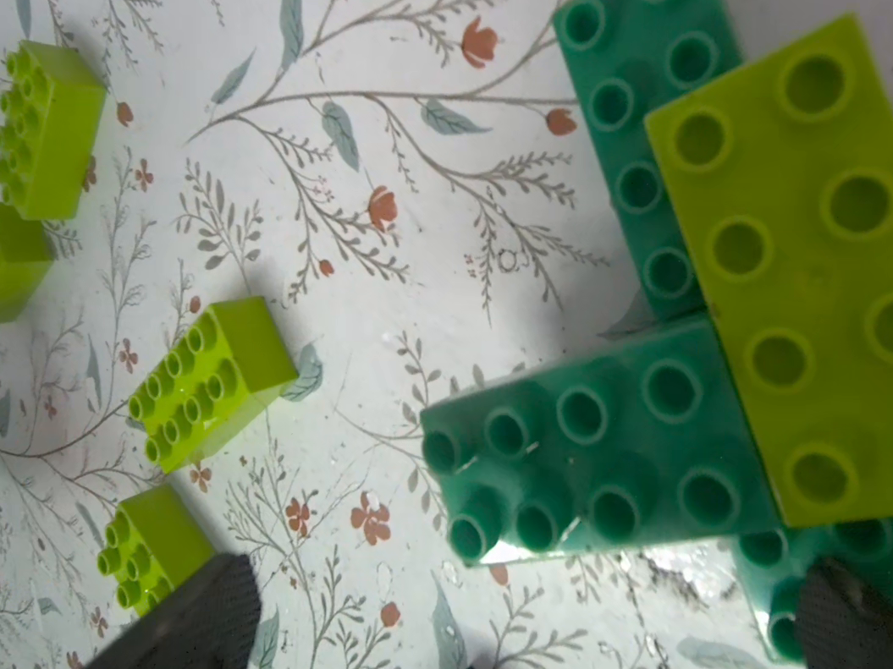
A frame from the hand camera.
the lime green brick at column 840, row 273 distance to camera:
3.1 inches.
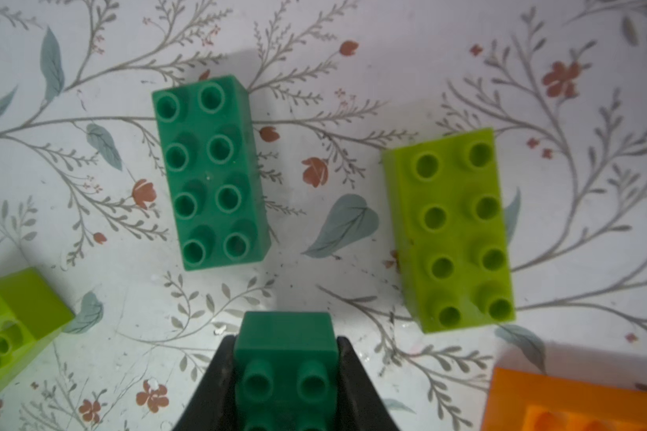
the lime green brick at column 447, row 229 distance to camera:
3.5 inches.
